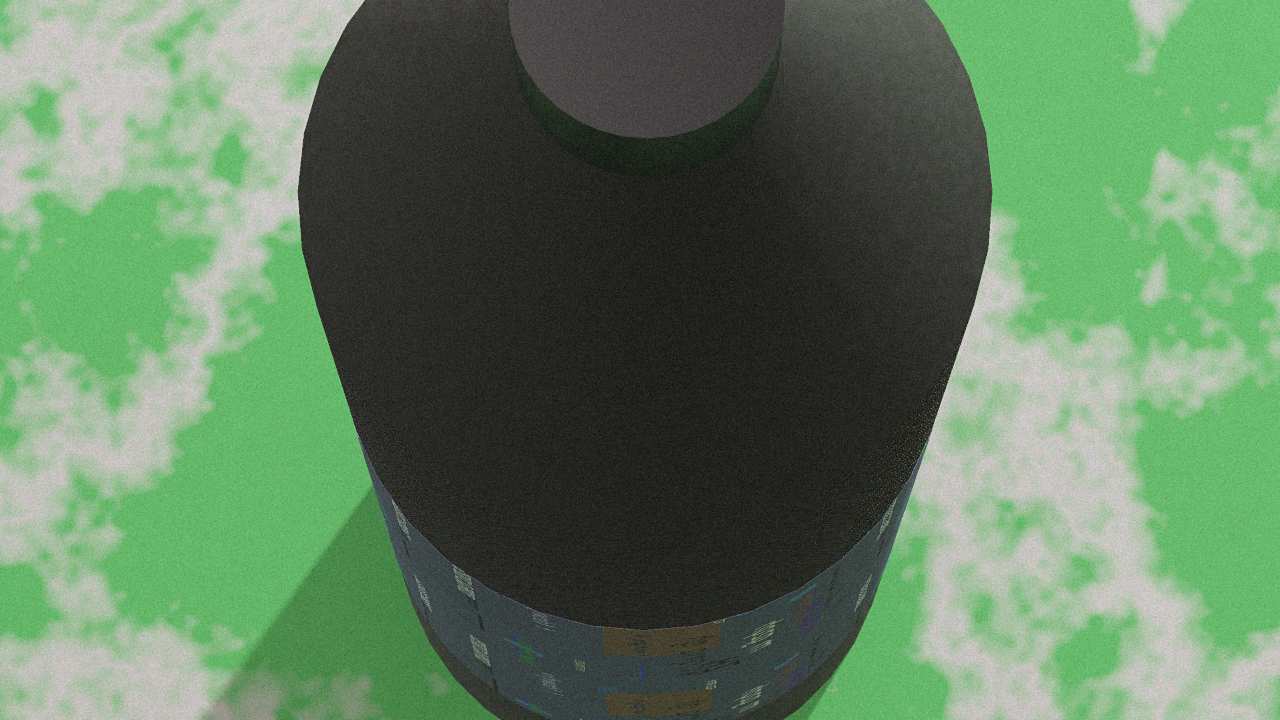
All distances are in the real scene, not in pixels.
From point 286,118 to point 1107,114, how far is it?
0.497ft

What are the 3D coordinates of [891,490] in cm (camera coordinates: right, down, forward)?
(3.5, 1.8, 58.5)

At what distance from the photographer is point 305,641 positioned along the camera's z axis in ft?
2.48

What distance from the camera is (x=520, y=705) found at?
2.340ft

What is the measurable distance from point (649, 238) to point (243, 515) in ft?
0.95

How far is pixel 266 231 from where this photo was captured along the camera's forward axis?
77.3 cm

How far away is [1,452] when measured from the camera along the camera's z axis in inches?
30.06

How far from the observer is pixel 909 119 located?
51.3cm

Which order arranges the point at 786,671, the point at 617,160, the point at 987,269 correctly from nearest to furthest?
1. the point at 617,160
2. the point at 786,671
3. the point at 987,269

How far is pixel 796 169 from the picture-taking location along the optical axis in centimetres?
48.8

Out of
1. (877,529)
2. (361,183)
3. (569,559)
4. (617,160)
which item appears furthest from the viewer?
(877,529)

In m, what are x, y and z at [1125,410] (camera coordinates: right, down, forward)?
(0.088, 0.009, 0.766)

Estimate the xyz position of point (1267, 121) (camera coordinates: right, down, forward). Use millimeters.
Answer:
(116, -44, 777)

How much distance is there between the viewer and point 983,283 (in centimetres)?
77.1

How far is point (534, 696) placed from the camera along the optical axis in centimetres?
69.3

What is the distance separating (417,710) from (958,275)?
0.826ft

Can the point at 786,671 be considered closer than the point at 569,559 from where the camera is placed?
No

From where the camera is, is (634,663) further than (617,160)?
Yes

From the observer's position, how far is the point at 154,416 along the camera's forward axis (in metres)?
0.77

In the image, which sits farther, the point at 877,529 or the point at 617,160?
the point at 877,529

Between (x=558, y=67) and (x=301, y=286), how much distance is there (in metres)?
0.32

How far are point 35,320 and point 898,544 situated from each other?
162 mm

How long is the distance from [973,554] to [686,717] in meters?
0.09
